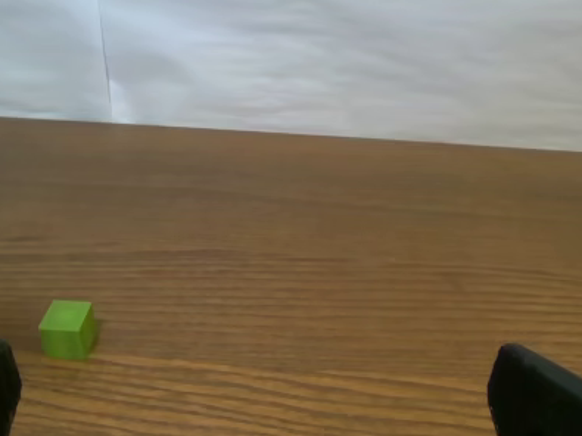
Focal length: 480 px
Quick check: the matte green cube wider than 1 inch? -> Yes
For this image, determine the depth of the matte green cube. Use inches. -> 12 inches
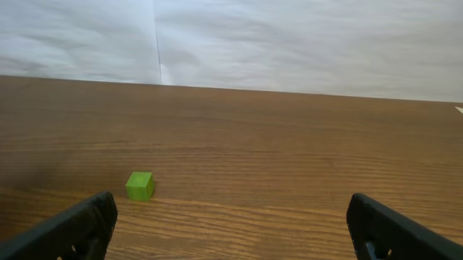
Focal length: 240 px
For this image, determine the depth of the matte green cube. Use inches. -> 12 inches
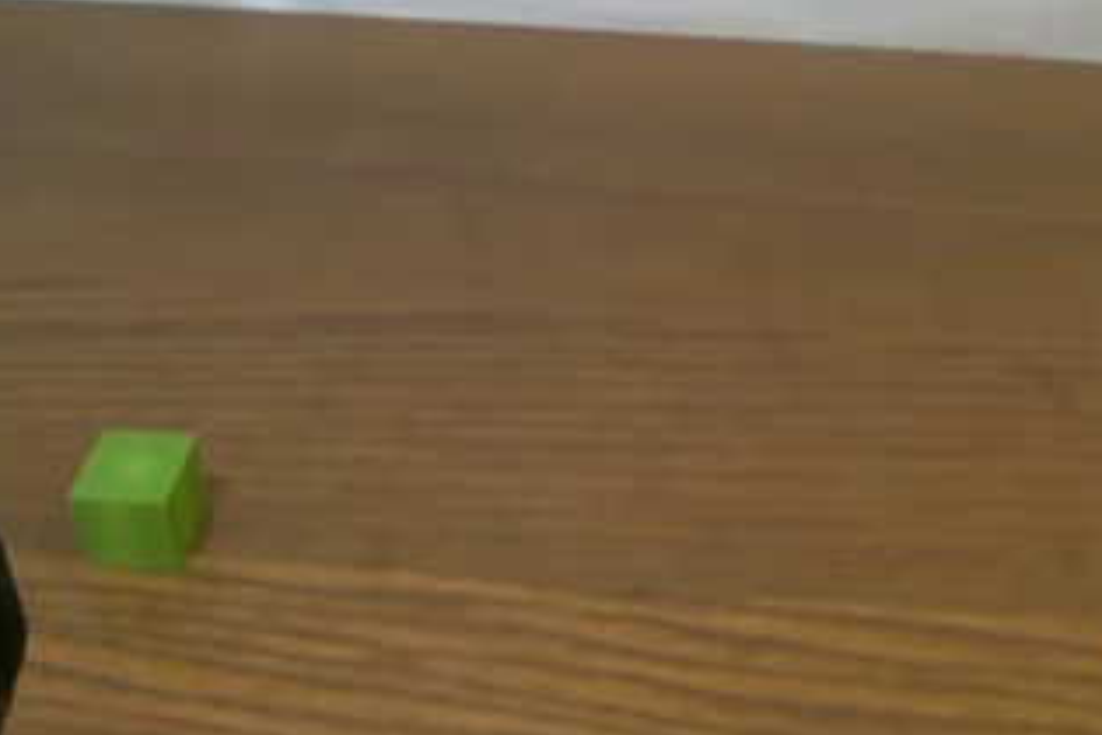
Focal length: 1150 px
For this image, determine the depth of the green cube. Use inches. -> 12 inches
